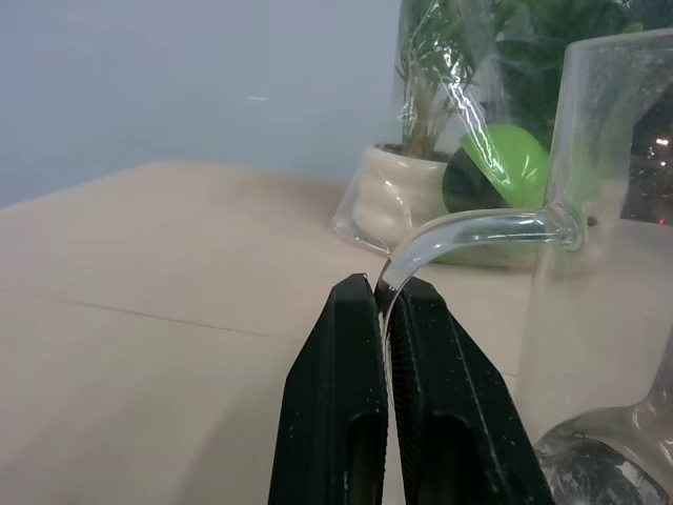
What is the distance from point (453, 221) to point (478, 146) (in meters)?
0.19

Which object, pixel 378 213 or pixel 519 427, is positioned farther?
pixel 378 213

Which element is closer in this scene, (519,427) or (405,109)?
(519,427)

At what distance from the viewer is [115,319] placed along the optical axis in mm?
197

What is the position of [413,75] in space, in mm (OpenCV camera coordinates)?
(57, -134, 304)

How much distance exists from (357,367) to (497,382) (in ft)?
0.07

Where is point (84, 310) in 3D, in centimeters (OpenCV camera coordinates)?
(-12.4, 2.8, 20.1)

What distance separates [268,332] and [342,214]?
0.19 m

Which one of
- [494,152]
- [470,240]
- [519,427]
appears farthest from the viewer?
[494,152]

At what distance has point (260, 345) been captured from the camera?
18.8 centimetres

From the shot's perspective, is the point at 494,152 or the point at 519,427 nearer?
the point at 519,427

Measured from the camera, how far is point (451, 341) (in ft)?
0.23

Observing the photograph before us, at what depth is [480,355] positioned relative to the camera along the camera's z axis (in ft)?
0.22

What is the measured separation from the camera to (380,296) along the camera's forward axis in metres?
0.08

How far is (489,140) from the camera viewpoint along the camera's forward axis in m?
0.24

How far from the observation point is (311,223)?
342 mm

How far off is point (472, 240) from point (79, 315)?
19.3 centimetres

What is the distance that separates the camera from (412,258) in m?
0.08

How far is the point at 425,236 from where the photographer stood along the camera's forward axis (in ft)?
0.26

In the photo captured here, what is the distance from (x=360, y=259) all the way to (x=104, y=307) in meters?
0.16

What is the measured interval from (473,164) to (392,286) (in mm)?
197

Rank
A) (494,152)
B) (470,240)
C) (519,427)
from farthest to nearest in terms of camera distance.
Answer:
1. (494,152)
2. (470,240)
3. (519,427)

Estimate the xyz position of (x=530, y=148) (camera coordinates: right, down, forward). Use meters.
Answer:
(0.109, -0.060, 0.231)
